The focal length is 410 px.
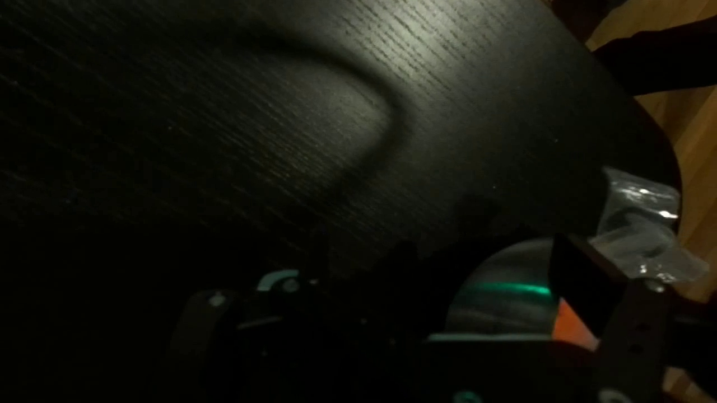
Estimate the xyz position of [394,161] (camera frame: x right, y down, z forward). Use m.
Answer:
(0.019, -0.024, 0.233)

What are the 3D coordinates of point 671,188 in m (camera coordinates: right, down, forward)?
(0.208, -0.010, 0.275)

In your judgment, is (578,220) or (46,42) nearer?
(46,42)

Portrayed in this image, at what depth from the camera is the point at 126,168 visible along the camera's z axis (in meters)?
0.20

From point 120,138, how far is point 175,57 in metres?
0.05

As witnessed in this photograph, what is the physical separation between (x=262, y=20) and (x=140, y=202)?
109mm

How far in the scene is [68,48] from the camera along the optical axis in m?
0.19

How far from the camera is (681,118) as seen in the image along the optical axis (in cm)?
110.3

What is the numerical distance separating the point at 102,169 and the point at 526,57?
0.776 ft

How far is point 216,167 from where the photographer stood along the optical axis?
0.690 ft

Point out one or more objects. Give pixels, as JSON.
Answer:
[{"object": "bowl", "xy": [499, 303]}]

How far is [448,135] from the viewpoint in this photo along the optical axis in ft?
0.78

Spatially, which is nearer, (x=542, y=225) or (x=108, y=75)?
(x=108, y=75)

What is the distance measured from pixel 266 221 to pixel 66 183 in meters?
0.09

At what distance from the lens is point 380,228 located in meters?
0.24

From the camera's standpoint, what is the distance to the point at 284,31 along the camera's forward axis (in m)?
0.21

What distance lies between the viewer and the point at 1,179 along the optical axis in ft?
0.62

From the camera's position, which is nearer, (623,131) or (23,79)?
(23,79)
